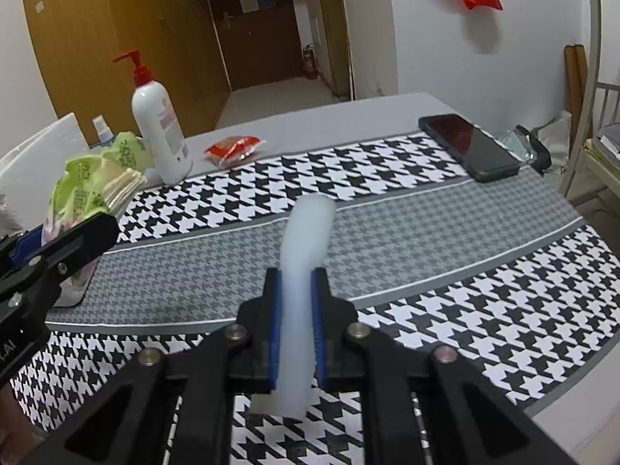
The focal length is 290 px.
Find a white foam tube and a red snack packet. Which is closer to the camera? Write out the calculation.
White foam tube: at (303, 248), depth ≈ 12.7 cm
Red snack packet: at (234, 149), depth ≈ 38.4 cm
Depths: 12.7 < 38.4
Closer to the camera: white foam tube
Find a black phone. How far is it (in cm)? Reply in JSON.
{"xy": [482, 157], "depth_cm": 29.0}
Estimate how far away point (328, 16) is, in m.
2.249
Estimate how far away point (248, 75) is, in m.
3.552
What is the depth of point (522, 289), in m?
0.166
